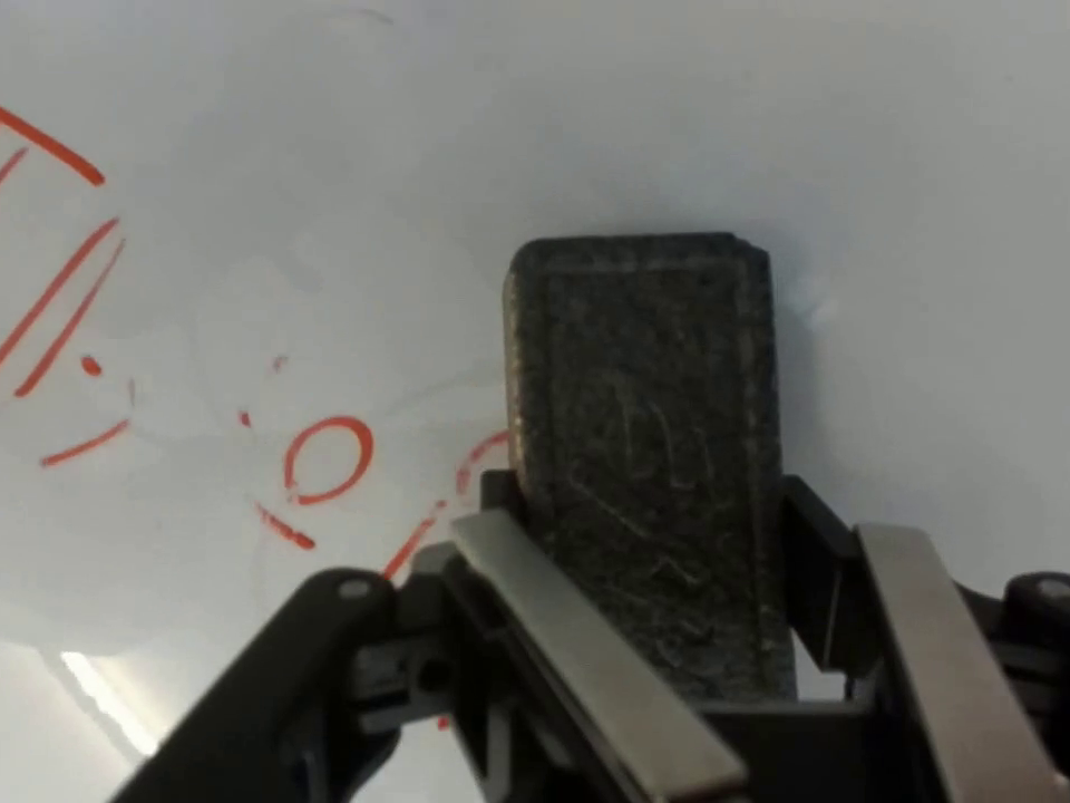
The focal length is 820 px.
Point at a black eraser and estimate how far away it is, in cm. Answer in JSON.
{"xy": [642, 332], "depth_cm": 15.3}
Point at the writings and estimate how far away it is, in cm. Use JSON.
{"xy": [36, 316], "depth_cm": 18.9}
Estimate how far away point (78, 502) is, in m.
0.19
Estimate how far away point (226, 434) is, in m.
0.19
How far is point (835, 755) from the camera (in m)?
0.09
